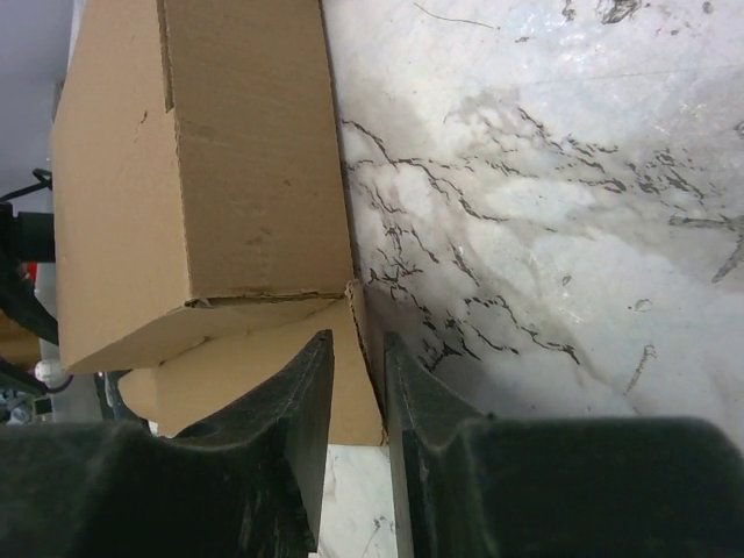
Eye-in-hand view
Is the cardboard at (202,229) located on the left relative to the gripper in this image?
Yes
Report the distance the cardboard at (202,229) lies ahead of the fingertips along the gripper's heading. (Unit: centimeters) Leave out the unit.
2
